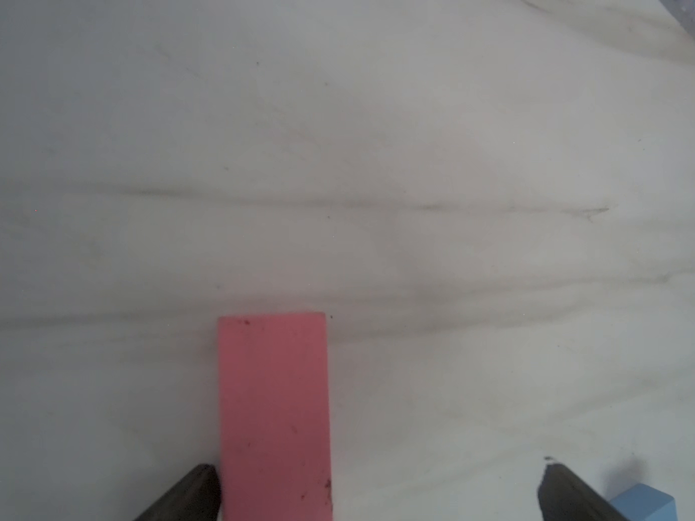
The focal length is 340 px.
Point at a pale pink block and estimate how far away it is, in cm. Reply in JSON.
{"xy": [273, 357], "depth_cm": 9.1}
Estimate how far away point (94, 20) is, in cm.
9.1
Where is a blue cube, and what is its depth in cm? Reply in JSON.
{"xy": [645, 506], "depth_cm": 15.3}
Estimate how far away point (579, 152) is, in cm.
15.8
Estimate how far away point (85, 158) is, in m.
0.089
